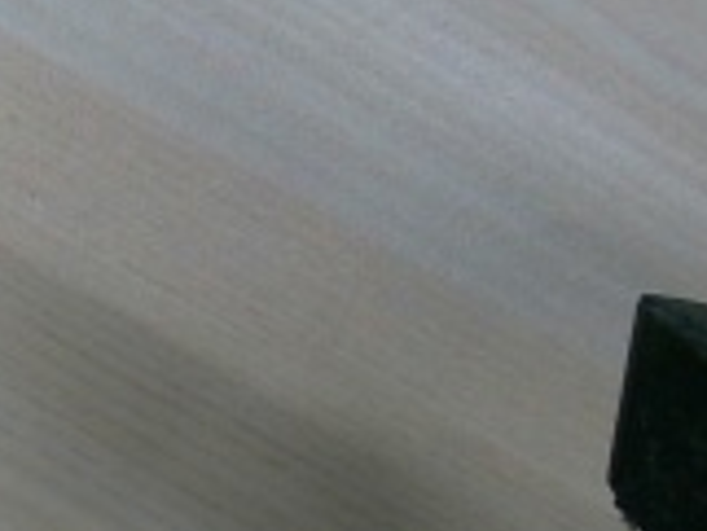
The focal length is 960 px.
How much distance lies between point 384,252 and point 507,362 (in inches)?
0.88

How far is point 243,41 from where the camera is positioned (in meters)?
0.134

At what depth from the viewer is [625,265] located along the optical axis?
0.467 ft

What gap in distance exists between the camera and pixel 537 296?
0.457 feet

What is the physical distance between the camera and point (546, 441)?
138 mm

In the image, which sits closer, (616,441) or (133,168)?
(616,441)

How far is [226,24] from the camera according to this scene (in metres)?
0.134

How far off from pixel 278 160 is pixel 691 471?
66 mm

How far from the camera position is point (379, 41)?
13.8cm

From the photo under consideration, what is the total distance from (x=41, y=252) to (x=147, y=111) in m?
0.024

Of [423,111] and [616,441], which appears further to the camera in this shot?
[423,111]

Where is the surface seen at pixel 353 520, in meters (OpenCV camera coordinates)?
(0.000, 0.034, 0.131)

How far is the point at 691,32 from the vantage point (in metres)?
0.147

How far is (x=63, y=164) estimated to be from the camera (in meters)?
0.127

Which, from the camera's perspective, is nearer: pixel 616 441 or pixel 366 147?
pixel 616 441

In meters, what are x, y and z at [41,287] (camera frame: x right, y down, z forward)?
(-0.042, 0.003, 0.125)

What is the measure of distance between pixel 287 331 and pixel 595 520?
48 millimetres

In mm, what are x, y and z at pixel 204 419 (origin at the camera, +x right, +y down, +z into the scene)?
(-20, 21, 129)

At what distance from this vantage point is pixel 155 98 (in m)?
0.131

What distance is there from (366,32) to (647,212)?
1.81 inches

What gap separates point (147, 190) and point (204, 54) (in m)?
0.021
